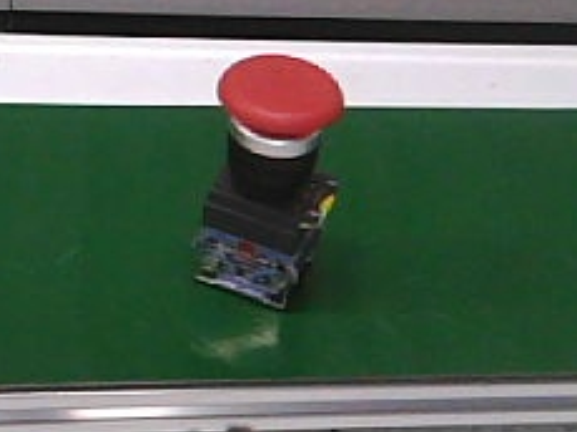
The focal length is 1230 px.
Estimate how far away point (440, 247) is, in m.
0.429
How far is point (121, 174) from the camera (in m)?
0.447
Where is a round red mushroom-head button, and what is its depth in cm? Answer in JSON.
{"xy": [274, 94], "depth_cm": 35.8}
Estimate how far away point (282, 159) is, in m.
0.361
